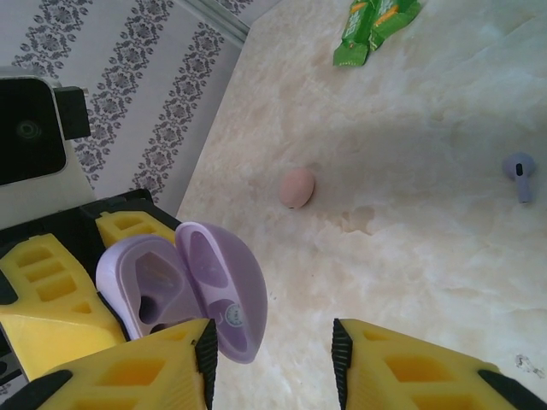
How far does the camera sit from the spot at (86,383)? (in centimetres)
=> It's about 6.0 cm away.
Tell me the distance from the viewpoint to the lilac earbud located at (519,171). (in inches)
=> Roughly 7.9 in.
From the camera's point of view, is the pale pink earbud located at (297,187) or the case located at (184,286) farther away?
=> It would be the pale pink earbud.
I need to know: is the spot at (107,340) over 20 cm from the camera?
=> nope
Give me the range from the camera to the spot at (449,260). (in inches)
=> That's 9.0 in.
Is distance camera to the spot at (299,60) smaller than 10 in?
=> nope
